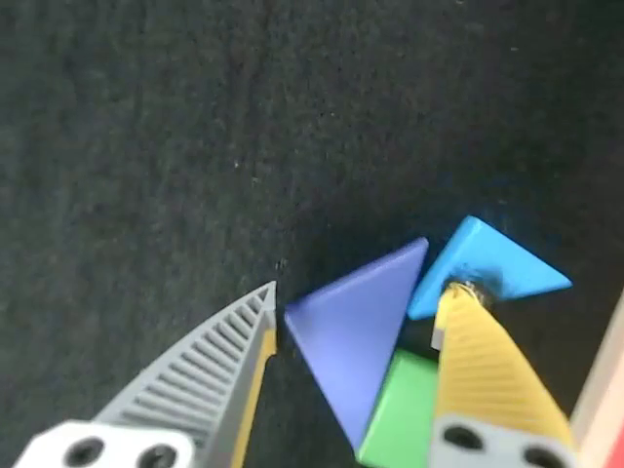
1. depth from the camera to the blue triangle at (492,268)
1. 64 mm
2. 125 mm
2. 125 mm
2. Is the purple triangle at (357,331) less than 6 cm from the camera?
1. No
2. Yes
1. No
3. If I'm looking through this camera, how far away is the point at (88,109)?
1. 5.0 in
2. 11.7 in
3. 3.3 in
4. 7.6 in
1. 5.0 in
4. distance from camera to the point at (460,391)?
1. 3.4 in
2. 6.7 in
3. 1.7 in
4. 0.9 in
1. 3.4 in
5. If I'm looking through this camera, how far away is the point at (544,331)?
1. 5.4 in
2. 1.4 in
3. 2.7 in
1. 5.4 in
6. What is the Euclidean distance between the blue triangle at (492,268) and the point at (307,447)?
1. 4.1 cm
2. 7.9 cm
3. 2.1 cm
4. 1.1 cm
2. 7.9 cm
